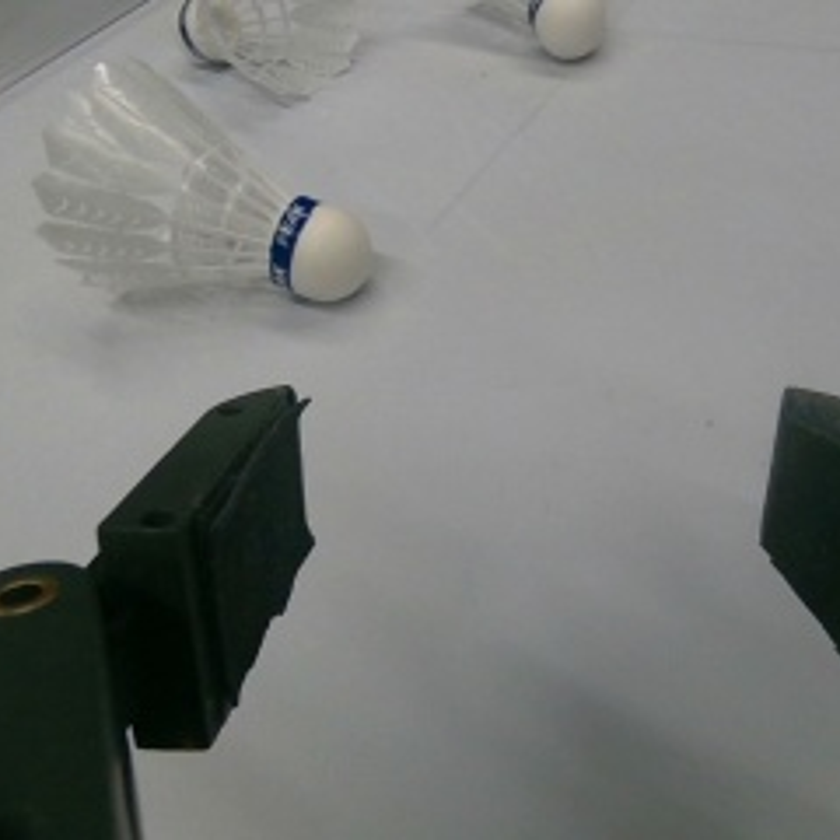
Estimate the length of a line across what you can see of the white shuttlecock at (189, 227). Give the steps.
True size ≈ 4.6 cm
Endpoints: (146, 288), (242, 155)
Size in pixels = √((242 − 146)² + (288 − 155)²) = 164 px
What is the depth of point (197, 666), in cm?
6.8
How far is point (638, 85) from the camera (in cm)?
26.5
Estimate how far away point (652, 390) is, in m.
0.175
